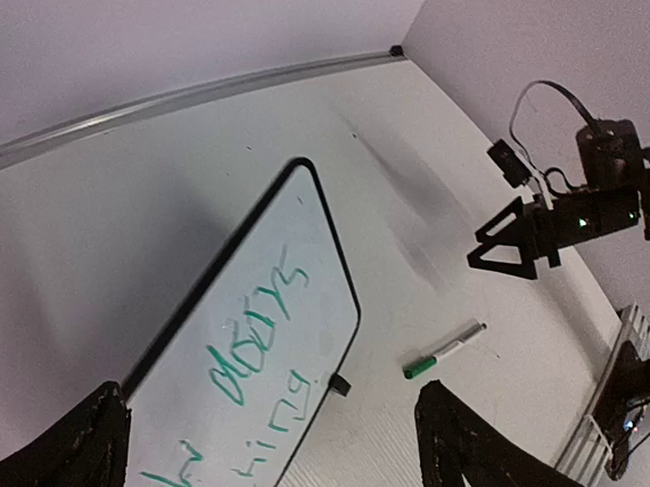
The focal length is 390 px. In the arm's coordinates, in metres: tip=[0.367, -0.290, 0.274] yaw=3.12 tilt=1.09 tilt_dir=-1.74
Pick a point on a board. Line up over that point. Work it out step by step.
Board: at (225, 393)
Where the gripper would land: (215, 426)
Error right in the picture ≈ 0.005 m
Error up in the picture ≈ 0.021 m
Picture right, in the arm's axes = (cos(yaw), sin(yaw)) = (cos(3.12), sin(3.12)) = (-1.000, 0.022)
Picture up, in the arm's axes = (-sin(yaw), cos(yaw)) = (-0.022, -1.000)
Move = error right × picture right + error up × picture up = 0.005 × (-1.000, 0.022) + 0.021 × (-0.022, -1.000) = (-0.005, -0.021) m
New position = tip + move = (0.367, -0.290) + (-0.005, -0.021) = (0.362, -0.311) m
Distance to move = √((-0.005)² + (-0.021)²) = 0.022 m
Lined up before moving (within 0.02 m)? 0.022 ≥ 0.02, so no
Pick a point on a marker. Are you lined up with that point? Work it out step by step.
Marker: at (413, 370)
Where the gripper would land: (215, 426)
Error right in the picture ≈ 0.230 m
Error up in the picture ≈ 0.067 m
Picture right, in the arm's axes = (cos(yaw), sin(yaw)) = (cos(3.12), sin(3.12)) = (-1.000, 0.022)
Picture up, in the arm's axes = (-sin(yaw), cos(yaw)) = (-0.022, -1.000)
Move = error right × picture right + error up × picture up = 0.230 × (-1.000, 0.022) + 0.067 × (-0.022, -1.000) = (-0.231, -0.062) m
New position = tip + move = (0.367, -0.290) + (-0.231, -0.062) = (0.136, -0.352) m
Distance to move = √((-0.231)² + (-0.062)²) = 0.239 m
Lined up (within 0.02 m)? 0.239 ≥ 0.02, so no
